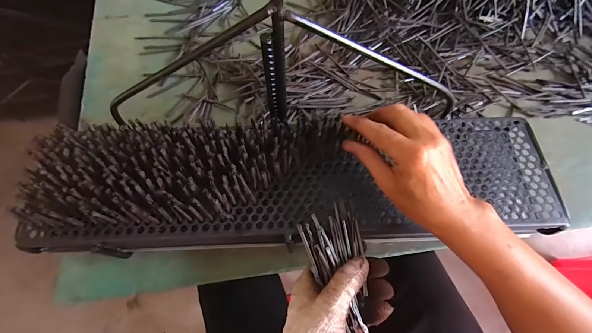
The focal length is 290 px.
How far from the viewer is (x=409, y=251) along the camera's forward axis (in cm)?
39.1

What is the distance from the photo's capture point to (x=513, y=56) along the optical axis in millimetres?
522

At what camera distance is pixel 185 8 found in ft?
1.853

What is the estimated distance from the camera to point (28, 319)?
1082 mm

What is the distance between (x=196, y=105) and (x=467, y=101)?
0.426 m

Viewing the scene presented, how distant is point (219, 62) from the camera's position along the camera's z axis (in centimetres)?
49.7

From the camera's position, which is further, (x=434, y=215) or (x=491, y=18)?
(x=491, y=18)

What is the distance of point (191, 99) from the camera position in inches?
18.85

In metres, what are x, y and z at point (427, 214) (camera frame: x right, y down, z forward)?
(0.114, 0.042, 0.257)

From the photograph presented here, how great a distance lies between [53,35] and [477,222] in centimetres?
125.9

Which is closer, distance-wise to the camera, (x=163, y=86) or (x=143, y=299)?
(x=163, y=86)

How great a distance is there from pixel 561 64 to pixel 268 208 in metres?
0.562

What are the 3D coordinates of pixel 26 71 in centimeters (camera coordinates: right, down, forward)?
(-80.6, -28.3, 87.6)

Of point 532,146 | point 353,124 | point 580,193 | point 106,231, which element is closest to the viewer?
point 353,124

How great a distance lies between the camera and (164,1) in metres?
0.569

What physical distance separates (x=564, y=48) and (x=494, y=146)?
33.4 centimetres

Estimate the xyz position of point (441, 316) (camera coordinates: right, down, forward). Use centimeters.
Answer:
(20.2, 20.7, 40.5)

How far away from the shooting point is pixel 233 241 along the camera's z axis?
0.316m

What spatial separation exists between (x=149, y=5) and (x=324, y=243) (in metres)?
0.562

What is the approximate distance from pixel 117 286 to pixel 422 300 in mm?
409

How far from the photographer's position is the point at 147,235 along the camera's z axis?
0.313 meters

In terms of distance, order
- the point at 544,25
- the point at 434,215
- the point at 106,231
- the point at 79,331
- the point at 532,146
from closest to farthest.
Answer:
the point at 434,215
the point at 106,231
the point at 532,146
the point at 544,25
the point at 79,331

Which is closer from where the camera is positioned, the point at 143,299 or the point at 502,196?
the point at 502,196
